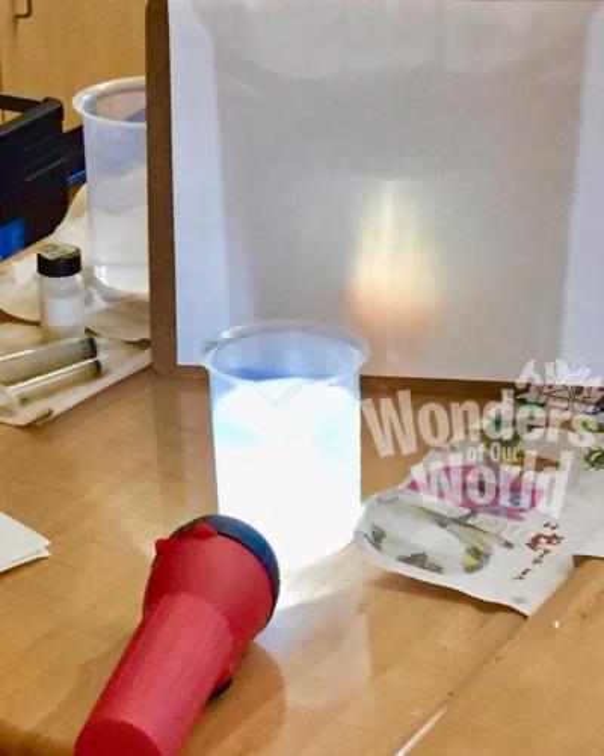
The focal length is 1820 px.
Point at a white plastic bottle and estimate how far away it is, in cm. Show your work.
Position in the image: (61, 291)
Edges: (59, 245), (64, 337)
Span in pixels = √((64 - 59)² + (337 - 245)²) = 92 px
Physical span ≈ 6.9 cm
Depth = focal length × physical span / span in pixels = 1820 × 6.9 / 92 = 136.5 cm
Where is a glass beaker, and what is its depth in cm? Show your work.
Position in the image: (287, 432)
Edges: (275, 323), (305, 562)
Span in pixels = √((305 - 275)² + (562 - 323)²) = 241 px
Physical span ≈ 15.0 cm
Depth = focal length × physical span / span in pixels = 1820 × 15.0 / 241 = 113.3 cm
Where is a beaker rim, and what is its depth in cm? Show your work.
Position in the image: (284, 326)
Edges: (200, 347), (369, 346)
Span in pixels = √((369 - 200)² + (347 - 346)²) = 169 px
Physical span ≈ 11.2 cm
Depth = focal length × physical span / span in pixels = 1820 × 11.2 / 169 = 120.6 cm
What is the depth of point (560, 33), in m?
1.22
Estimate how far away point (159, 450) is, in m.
1.25
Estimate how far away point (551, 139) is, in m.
1.24
